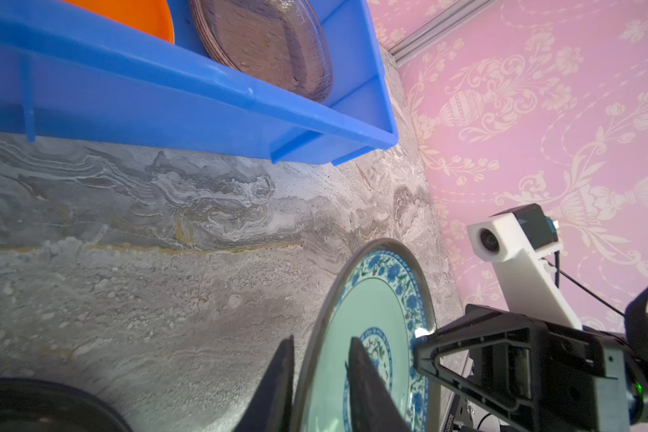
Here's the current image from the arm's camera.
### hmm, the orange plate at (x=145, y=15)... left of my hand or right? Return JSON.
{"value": "left"}

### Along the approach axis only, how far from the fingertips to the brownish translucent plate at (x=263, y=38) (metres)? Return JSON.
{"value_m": 0.234}

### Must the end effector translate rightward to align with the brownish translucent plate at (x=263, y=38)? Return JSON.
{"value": false}

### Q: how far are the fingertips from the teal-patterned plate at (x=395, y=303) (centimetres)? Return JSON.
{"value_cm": 8.8}

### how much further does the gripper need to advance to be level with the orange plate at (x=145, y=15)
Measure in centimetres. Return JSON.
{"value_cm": 14.1}

